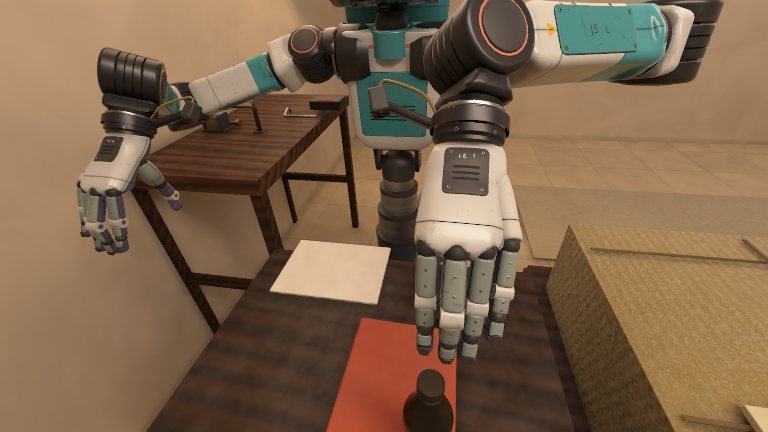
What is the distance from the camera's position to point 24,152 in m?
0.704

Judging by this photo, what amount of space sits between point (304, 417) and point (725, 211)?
2684mm

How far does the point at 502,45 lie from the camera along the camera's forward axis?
235 mm

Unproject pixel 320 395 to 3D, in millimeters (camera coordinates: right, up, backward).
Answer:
(-115, -324, -562)

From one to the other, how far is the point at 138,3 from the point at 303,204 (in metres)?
1.376

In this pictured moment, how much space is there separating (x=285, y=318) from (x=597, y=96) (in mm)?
3220

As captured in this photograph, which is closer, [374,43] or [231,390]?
[231,390]

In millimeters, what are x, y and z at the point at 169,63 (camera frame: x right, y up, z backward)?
(-726, 516, -1054)

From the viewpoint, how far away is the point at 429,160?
255mm

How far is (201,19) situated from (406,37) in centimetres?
97.4

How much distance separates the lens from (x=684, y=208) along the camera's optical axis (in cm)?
197.9

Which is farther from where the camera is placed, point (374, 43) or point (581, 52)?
point (374, 43)

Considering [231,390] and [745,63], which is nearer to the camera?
[231,390]

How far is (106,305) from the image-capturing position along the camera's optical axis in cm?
90.6

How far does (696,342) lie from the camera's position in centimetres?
66.0

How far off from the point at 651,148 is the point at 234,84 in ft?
11.235

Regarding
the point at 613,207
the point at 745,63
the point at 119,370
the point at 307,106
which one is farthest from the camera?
the point at 745,63

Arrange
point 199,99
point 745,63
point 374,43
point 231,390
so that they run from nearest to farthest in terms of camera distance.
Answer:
1. point 231,390
2. point 374,43
3. point 199,99
4. point 745,63

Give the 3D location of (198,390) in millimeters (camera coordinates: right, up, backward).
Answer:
(-344, -324, -578)

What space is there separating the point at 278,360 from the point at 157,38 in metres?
1.076

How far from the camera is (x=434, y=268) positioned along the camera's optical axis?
0.742 ft

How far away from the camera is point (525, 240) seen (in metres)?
1.811

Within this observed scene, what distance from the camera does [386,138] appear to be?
824 mm
